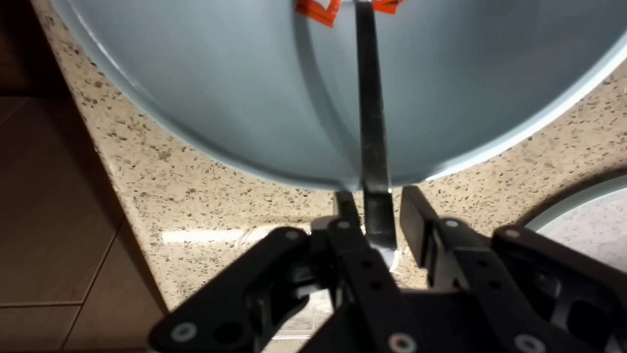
Range to the light blue-teal bowl located at (196,93)? Give it in m.
0.146 m.
Range to the dark spoon located at (370,98)? Give it in m.
0.157 m.
Range to the spot at pixel (76,238)? Give it in m.
0.634 m.
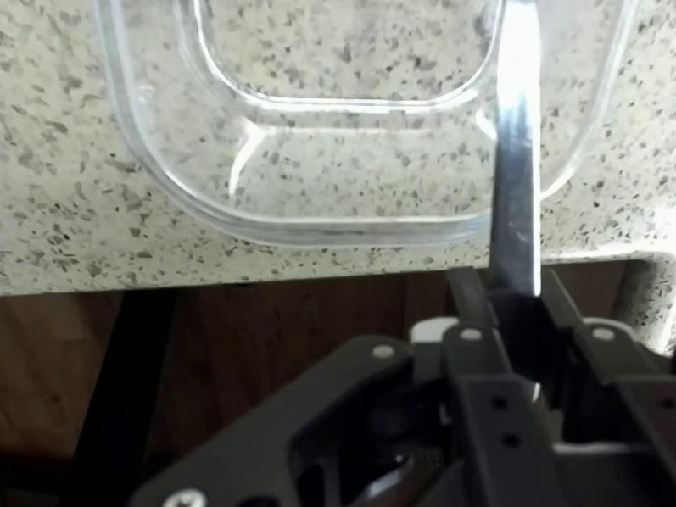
Range to the spot at pixel (200,411)? Give it in m.
1.595 m.
Range to the spot at pixel (568,188)? Give it in m.
0.248 m.
Range to the spot at pixel (642,398)? Give it in m.
0.095 m.
